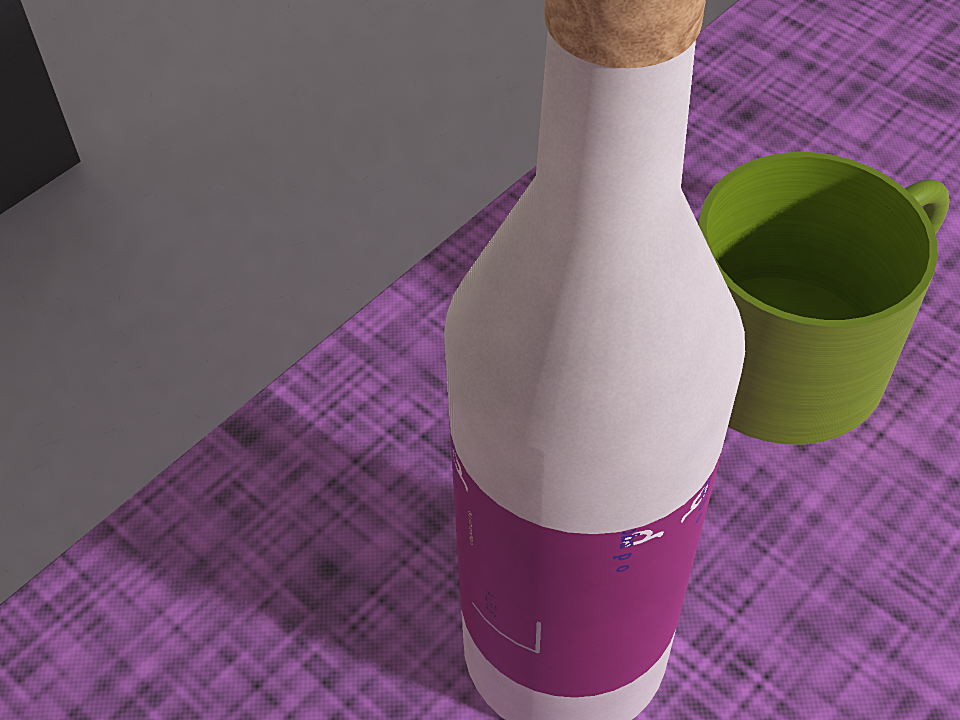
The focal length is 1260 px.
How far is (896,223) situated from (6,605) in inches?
14.91

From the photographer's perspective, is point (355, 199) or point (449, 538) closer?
point (449, 538)

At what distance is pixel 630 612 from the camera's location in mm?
367

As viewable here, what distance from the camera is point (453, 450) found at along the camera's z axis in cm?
34.6

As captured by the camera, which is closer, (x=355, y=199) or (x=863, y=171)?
(x=863, y=171)

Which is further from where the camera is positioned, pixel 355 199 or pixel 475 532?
pixel 355 199

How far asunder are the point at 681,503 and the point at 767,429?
195 millimetres

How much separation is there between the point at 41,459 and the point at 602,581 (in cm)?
132.3

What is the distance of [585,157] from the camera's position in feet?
0.824

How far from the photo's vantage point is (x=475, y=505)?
344 mm

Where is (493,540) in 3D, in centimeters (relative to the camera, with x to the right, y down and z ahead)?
(0.4, 5.0, 34.9)

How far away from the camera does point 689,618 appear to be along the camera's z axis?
472mm

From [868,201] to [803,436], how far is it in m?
0.099

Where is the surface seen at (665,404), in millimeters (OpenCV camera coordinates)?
(43, 10, 292)

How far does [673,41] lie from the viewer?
9.01 inches

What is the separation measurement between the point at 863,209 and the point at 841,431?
9.2 centimetres

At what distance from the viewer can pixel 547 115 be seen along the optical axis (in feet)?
0.831

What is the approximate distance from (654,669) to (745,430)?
130 mm

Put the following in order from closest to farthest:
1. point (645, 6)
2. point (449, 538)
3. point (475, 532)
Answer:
point (645, 6) → point (475, 532) → point (449, 538)

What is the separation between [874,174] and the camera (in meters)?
0.500

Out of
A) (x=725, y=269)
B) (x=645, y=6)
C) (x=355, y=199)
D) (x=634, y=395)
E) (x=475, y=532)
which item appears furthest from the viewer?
(x=355, y=199)

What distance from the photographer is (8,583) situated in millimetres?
1438

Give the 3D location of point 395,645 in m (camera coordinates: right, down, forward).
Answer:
(-0.031, 0.106, 0.467)
